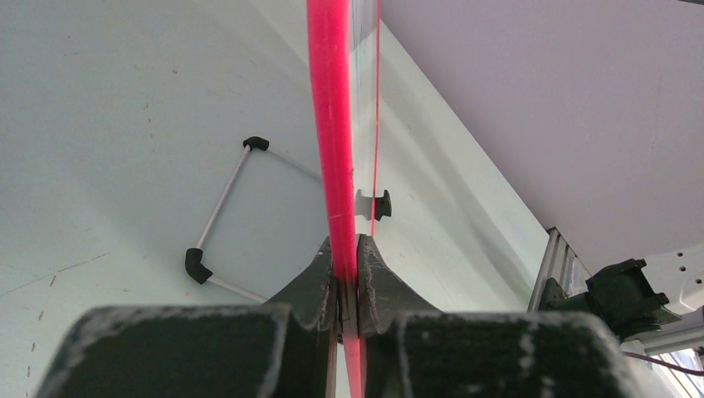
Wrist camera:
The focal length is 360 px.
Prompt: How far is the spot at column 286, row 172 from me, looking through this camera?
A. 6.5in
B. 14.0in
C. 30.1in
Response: B. 14.0in

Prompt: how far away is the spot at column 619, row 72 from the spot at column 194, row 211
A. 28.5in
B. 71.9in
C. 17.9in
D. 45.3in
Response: A. 28.5in

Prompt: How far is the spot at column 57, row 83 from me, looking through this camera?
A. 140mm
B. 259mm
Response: B. 259mm

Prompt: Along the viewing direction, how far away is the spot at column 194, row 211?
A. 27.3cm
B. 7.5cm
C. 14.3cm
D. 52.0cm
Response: A. 27.3cm

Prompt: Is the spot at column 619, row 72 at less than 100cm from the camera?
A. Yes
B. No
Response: A. Yes

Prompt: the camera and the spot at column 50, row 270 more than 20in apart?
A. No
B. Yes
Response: A. No

